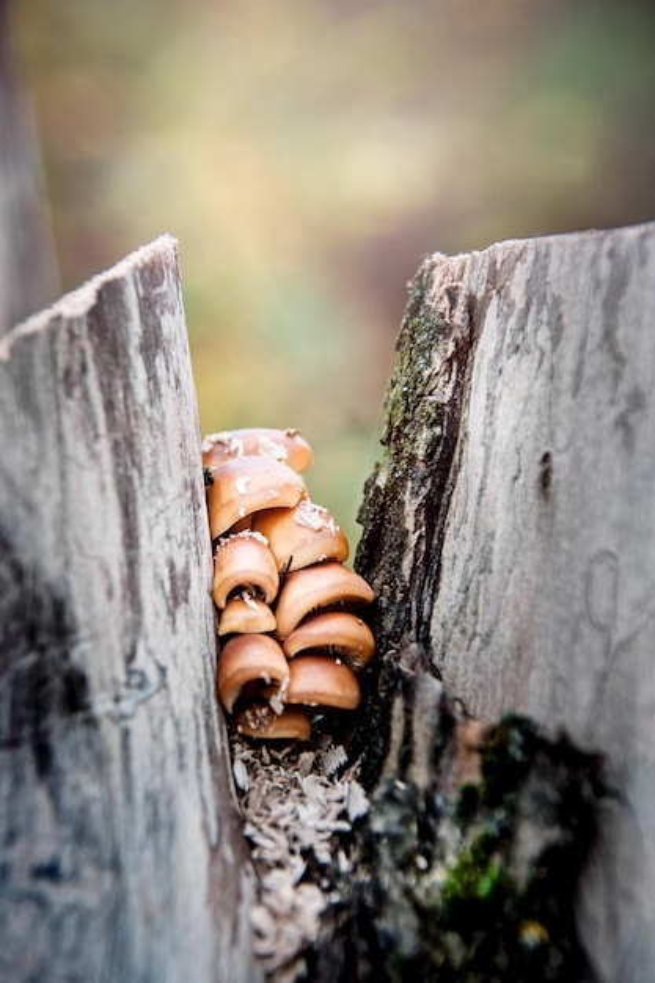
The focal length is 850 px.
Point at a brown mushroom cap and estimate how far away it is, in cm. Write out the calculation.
Pixel: (258, 446)
Edges: (203, 445), (310, 448)
Size in pixels = √((310 - 203)² + (448 - 445)²) = 107 px
Physical size ≈ 3.3 cm
Distance = focal length × physical size / size in pixels = 850 × 3.3 / 107 = 26.2 cm
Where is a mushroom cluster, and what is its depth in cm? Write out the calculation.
Pixel: (278, 589)
Edges: (253, 429), (303, 737)
Size in pixels = √((303 - 253)² + (737 - 429)²) = 312 px
Physical size ≈ 8.0 cm
Distance = focal length × physical size / size in pixels = 850 × 8.0 / 312 = 21.8 cm
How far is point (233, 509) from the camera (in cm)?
22.3
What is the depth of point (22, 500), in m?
0.173
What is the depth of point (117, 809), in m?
0.178
